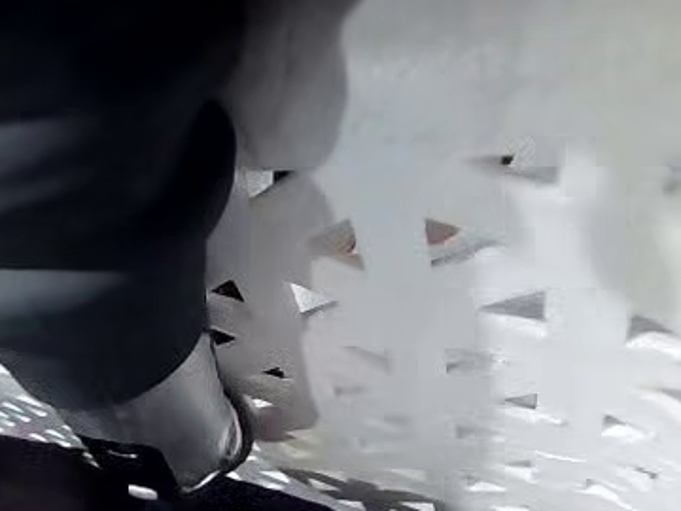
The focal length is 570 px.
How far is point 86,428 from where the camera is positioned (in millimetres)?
93

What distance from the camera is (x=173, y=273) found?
7.1cm

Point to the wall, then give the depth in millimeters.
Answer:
(509,337), 91 millimeters

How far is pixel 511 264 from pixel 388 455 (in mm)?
66

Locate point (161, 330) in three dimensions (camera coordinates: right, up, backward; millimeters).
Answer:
(-25, -10, -78)

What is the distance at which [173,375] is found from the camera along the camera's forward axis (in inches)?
3.50

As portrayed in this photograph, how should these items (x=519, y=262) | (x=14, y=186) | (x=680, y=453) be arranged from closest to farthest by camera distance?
1. (x=14, y=186)
2. (x=519, y=262)
3. (x=680, y=453)

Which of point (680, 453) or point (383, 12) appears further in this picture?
point (680, 453)

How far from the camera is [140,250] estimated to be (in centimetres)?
6.5

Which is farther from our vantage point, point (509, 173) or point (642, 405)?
point (642, 405)

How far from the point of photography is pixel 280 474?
0.144m

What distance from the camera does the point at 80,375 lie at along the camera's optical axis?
0.248ft

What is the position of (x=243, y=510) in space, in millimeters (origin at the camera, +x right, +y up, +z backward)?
(-27, -71, -150)

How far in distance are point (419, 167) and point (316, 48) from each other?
0.018 m

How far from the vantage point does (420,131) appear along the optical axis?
0.068m

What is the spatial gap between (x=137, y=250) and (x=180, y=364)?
31 millimetres

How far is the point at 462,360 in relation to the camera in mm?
97

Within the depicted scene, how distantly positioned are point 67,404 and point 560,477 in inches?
3.91
